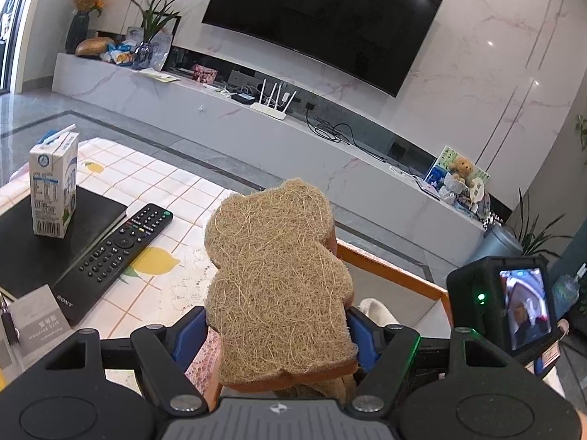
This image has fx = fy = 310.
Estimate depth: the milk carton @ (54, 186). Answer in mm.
Approximately 257 mm.
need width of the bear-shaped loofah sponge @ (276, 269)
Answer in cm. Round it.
I'd say 6 cm.
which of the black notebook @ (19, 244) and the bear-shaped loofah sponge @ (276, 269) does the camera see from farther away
My answer is the black notebook.
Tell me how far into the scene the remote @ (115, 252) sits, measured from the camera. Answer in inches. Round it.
Maybe 13 in.
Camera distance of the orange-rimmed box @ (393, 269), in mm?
311 mm, roughly.
